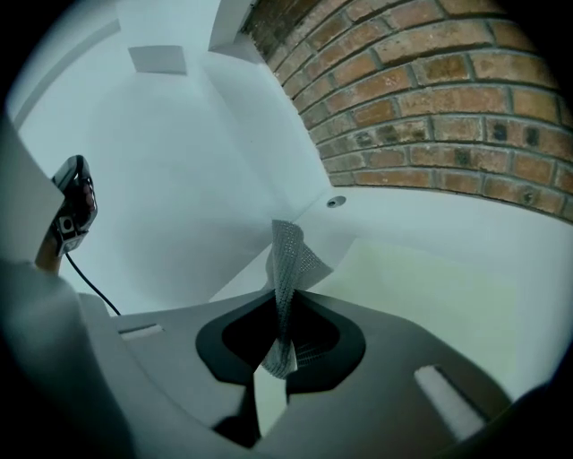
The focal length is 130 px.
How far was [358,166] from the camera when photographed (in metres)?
0.37

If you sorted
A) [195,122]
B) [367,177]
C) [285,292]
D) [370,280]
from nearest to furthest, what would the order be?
[285,292] < [370,280] < [195,122] < [367,177]

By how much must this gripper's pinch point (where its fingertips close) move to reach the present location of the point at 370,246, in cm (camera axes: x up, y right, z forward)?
(1.1, 17.3, 13.8)

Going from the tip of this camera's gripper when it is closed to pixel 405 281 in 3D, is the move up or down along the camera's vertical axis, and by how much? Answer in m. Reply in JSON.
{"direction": "down", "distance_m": 0.035}

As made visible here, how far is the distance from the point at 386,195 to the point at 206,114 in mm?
555

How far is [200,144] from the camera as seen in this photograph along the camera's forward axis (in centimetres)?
29.7

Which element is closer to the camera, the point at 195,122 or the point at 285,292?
the point at 285,292

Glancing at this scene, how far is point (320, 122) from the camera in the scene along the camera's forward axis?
0.35 meters

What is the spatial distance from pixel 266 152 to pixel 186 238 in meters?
0.34

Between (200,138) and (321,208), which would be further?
(321,208)

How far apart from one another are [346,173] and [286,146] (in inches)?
8.77

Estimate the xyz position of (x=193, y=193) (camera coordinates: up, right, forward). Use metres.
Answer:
(0.088, -0.256, 0.319)

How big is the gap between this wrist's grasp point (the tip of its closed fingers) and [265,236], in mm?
342

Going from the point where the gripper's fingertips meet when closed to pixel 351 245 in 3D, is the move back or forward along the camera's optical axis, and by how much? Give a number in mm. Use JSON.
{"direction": "forward", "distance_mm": 166}

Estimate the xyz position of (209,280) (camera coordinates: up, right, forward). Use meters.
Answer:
(-0.176, -0.252, 0.379)

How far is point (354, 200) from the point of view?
38.3 cm

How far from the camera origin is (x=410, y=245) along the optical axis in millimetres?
195

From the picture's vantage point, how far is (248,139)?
351mm

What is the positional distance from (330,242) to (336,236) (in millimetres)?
22

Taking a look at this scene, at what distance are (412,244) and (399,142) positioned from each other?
238 mm

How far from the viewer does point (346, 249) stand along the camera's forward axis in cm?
27.0

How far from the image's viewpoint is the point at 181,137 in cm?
27.0

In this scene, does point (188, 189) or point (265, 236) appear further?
point (265, 236)

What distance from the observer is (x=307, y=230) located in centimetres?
39.0

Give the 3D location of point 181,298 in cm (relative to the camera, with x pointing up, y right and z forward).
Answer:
(-24.0, -35.0, 34.3)

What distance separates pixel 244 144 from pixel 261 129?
7.5 centimetres

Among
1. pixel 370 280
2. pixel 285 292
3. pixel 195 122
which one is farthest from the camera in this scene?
pixel 195 122
